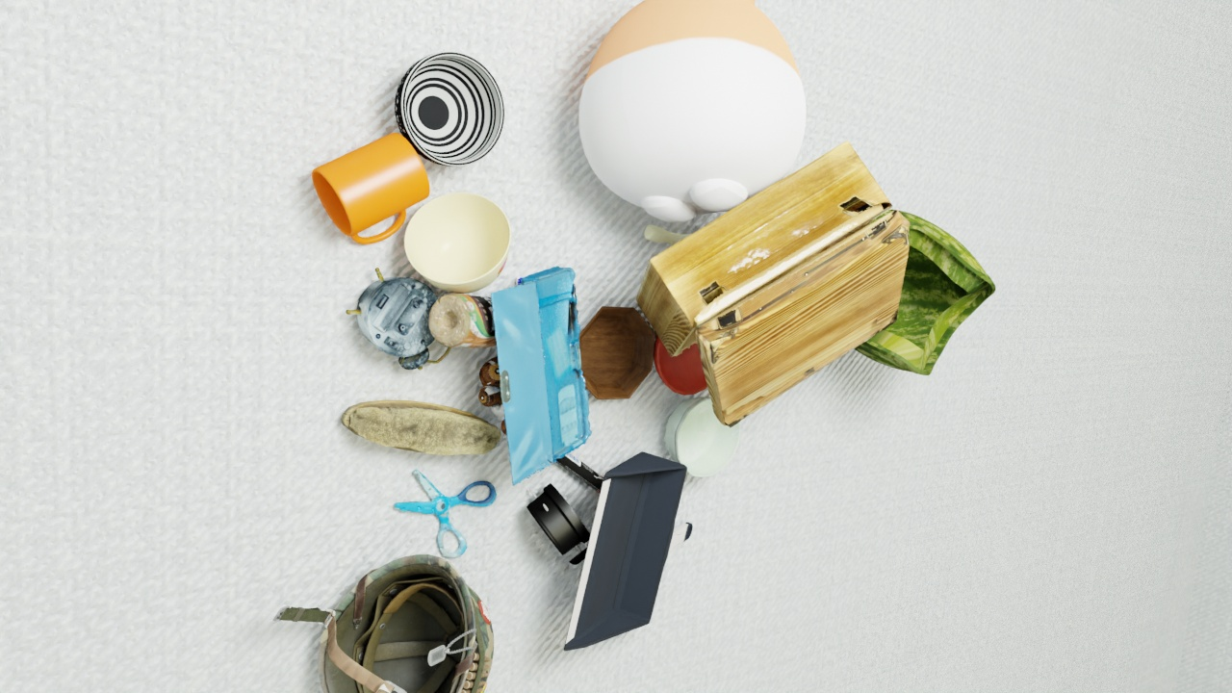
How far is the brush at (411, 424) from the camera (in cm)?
103.6
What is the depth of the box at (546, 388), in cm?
105.3
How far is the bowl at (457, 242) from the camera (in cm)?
100.7
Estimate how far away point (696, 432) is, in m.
1.230
